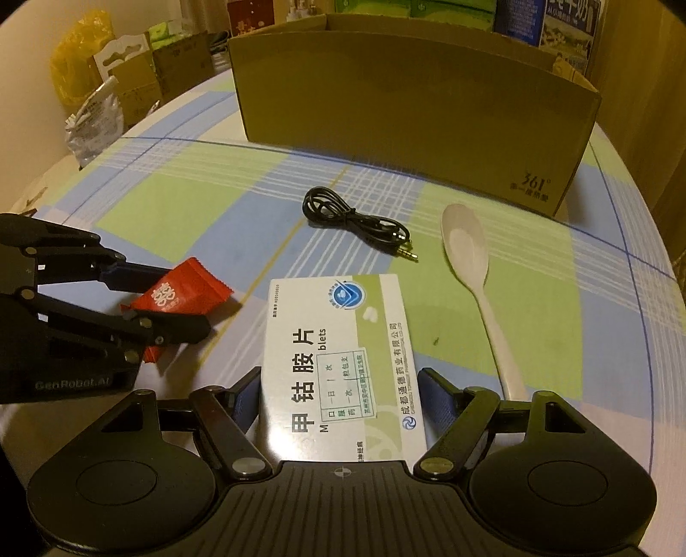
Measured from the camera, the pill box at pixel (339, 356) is 124 millimetres away.
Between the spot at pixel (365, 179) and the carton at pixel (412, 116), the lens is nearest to the carton at pixel (412, 116).
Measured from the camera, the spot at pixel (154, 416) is 68 millimetres away.
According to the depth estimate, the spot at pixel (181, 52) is 883 millimetres from the camera.
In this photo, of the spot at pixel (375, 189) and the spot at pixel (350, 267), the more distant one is the spot at pixel (375, 189).
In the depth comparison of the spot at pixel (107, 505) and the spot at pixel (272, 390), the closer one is the spot at pixel (107, 505).
